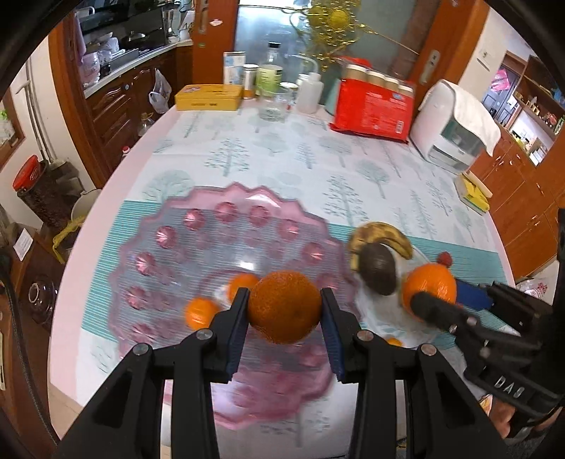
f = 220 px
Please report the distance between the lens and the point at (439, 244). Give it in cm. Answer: 38.9 cm
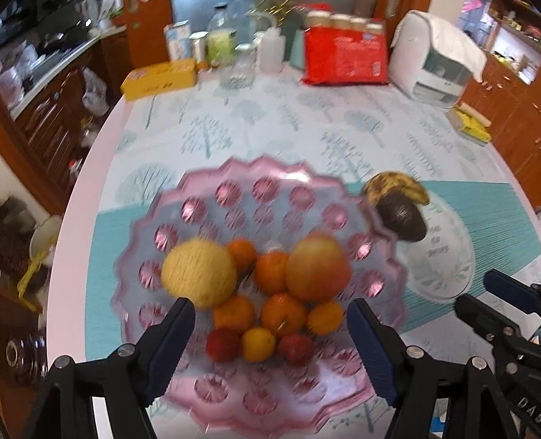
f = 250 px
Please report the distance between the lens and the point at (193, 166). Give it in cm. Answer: 35.9 cm
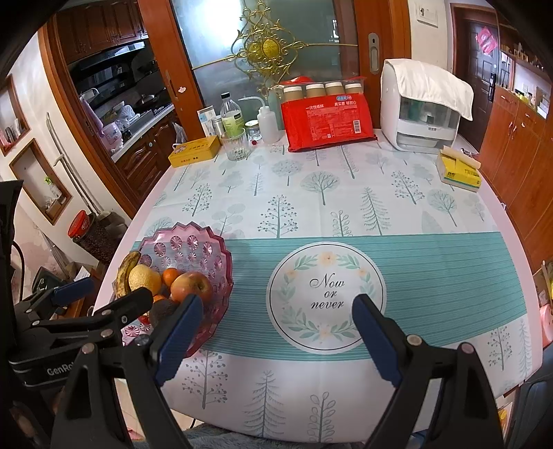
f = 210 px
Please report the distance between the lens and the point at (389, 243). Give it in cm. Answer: 37.3 cm
